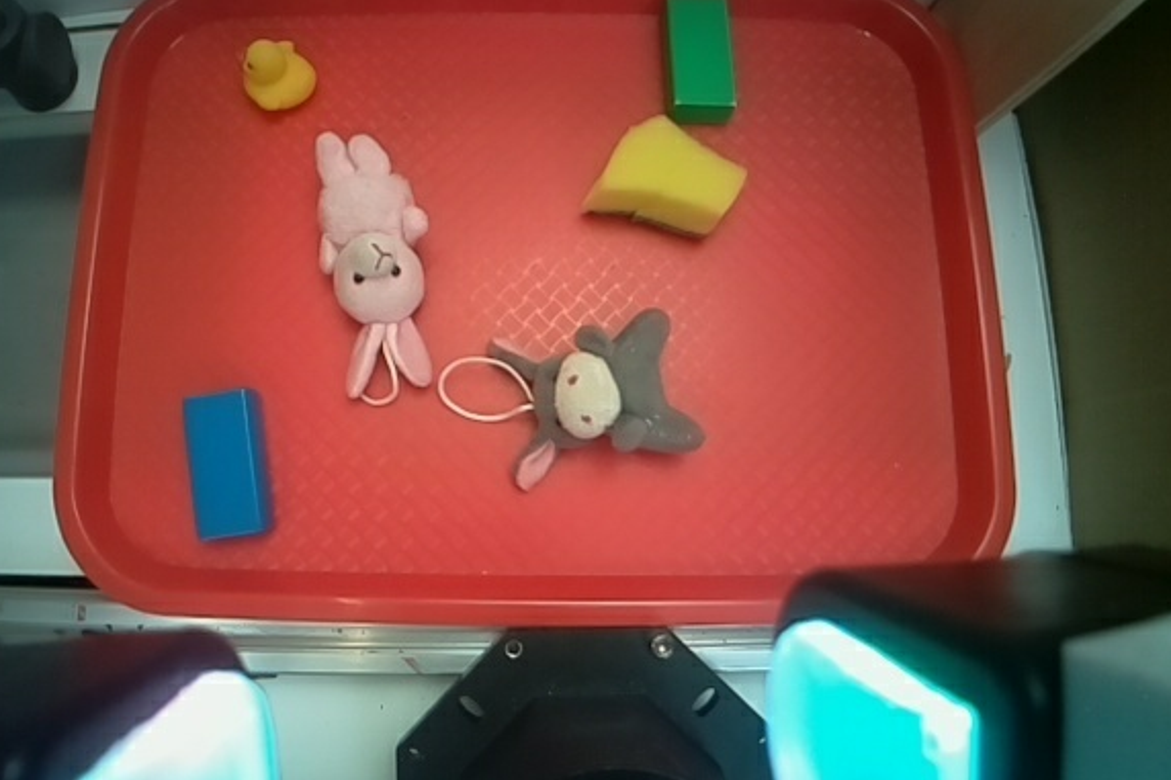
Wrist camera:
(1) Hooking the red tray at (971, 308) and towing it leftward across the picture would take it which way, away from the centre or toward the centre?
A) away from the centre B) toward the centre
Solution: B) toward the centre
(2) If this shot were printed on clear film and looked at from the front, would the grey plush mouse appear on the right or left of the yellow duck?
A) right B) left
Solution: A) right
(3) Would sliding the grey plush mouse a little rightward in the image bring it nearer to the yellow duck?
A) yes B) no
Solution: B) no
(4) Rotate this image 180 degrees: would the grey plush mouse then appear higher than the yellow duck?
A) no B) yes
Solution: B) yes
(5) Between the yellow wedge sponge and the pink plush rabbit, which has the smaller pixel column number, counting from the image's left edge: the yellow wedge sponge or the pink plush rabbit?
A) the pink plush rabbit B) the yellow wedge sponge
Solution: A) the pink plush rabbit
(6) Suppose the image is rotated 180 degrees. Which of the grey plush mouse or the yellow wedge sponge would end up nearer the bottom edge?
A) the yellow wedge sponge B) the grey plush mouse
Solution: A) the yellow wedge sponge
